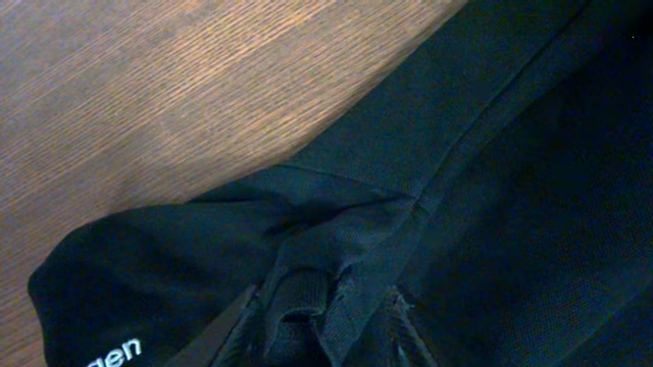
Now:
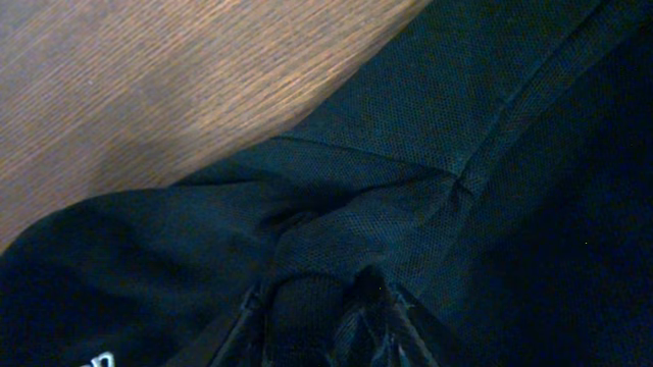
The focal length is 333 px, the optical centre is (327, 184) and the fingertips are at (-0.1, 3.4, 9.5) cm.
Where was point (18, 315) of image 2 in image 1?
[62, 306]
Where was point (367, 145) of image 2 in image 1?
[349, 173]
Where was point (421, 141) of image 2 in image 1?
[390, 171]
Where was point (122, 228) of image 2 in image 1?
[147, 237]
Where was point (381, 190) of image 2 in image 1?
[359, 207]
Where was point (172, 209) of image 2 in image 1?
[189, 221]
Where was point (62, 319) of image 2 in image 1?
[99, 312]
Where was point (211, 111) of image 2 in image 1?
[222, 142]
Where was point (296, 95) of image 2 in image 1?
[293, 131]
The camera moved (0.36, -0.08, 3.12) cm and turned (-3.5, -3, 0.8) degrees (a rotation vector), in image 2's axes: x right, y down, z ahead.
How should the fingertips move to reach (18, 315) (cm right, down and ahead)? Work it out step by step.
In image 1: (62, 306)
Lens distortion: small
Without the rotation = (62, 306) rotated by (3.5, 3, -0.8) degrees = (96, 283)
Parallax in x = 96 − 18 = 78 px
Pixels from centre = 96 − 327 = -231 px
Depth = (focal length × move right − pixels from centre × move ahead) ÷ parallax = (333 × 0.36 − (-231) × 3.12) ÷ 78 = (119.88 − (-720.72)) ÷ 78 = 840.6 ÷ 78 = 10.8 cm
Right of the camera ≈ -10.2 cm
Down from the camera ≈ 4.3 cm
Offset = (right, down, depth) − fingertips = (-10.2, 4.3, 10.8) − (-0.1, 3.4, 9.5) = (-10.1, 0.9, 1.3) cm
Between the fingers? no
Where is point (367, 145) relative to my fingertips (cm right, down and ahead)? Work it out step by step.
In image 1: (349, 173)
Lens distortion: small
Without the rotation = (349, 173) rotated by (3.5, 3, -0.8) degrees = (366, 152)
Parallax in y = 152 − 145 = 7 px, too small to triangulate
Depth by eye ≈ 11.4 cm
Right of the camera = (x − centre x) × depth ÷ focal length = (367 − 327) × 11.4 ÷ 333 = 1.4 cm
Down from the camera = (y − centre y) × depth ÷ focal length = (145 − 184) × 11.4 ÷ 333 = -1.3 cm
Offset = (right, down, depth) − fingertips = (1.4, -1.3, 11.4) − (-0.1, 3.4, 9.5) = (1.5, -4.7, 1.9) cm
Between the fingers? no
